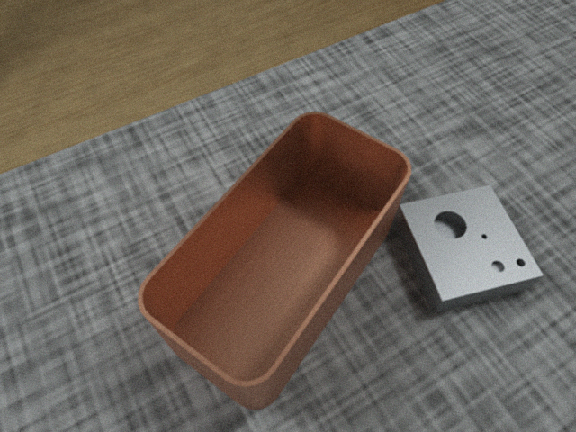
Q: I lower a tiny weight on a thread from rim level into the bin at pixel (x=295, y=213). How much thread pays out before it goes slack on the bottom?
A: approximately 69 mm
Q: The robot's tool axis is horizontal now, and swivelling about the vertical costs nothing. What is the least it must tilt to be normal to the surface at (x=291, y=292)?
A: approximately 90°
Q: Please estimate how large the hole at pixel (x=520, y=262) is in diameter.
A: approximately 6 mm
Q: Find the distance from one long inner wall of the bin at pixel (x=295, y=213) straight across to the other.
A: approximately 78 mm
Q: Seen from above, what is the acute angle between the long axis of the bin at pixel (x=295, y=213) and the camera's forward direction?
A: approximately 35°
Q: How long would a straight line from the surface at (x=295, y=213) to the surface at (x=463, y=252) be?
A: approximately 119 mm
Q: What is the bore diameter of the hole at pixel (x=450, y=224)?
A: approximately 22 mm
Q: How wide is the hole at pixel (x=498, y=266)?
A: approximately 8 mm
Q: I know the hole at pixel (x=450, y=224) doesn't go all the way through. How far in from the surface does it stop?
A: approximately 11 mm
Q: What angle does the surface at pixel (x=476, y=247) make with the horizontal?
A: approximately 0°
